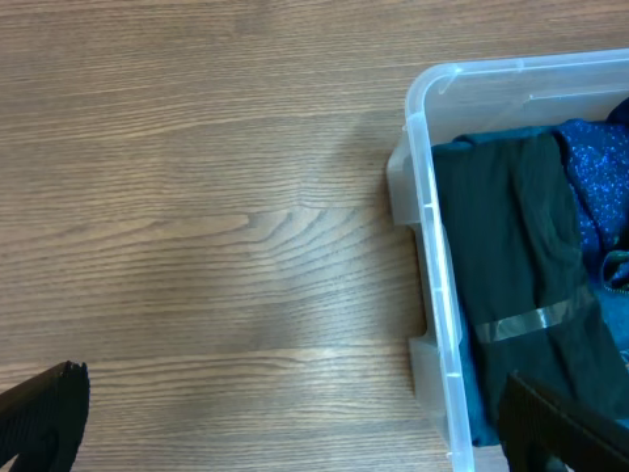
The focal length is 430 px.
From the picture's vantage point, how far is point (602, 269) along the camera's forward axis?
12.37 inches

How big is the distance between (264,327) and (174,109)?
0.219 meters

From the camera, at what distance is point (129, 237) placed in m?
0.379

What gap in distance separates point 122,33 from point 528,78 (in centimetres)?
35.5

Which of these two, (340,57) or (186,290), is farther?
(340,57)

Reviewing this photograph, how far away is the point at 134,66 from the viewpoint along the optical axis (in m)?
0.394

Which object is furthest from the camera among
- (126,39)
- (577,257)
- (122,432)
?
(126,39)

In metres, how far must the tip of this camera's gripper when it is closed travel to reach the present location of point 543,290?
0.246

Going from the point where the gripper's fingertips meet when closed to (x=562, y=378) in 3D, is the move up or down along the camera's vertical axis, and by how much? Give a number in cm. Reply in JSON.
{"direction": "down", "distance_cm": 6.1}

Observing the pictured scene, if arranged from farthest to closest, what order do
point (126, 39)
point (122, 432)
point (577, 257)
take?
point (126, 39)
point (122, 432)
point (577, 257)

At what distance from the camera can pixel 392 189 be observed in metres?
0.393

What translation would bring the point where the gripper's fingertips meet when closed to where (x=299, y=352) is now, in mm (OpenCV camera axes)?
(-8, 70, 286)

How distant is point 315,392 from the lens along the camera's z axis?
14.90 inches

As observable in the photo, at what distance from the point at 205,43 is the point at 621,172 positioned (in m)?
0.366

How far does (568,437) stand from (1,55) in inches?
19.92

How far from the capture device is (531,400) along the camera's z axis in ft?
0.281

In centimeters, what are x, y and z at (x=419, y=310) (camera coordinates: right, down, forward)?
(9.5, 6.7, 39.3)

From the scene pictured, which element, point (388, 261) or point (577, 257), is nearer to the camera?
point (577, 257)

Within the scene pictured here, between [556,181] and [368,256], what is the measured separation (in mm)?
160

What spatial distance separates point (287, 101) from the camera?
1.319ft

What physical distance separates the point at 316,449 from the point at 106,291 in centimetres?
23.4

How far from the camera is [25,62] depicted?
38.7 cm

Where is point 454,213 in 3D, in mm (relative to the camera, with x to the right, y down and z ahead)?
(95, -16, 295)

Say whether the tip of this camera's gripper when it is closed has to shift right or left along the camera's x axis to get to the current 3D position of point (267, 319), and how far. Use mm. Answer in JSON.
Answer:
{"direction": "left", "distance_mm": 36}

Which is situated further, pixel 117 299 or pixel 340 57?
pixel 340 57

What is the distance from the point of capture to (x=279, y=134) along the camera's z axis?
398 millimetres

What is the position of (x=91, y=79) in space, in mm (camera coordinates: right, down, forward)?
(-212, -148, 390)
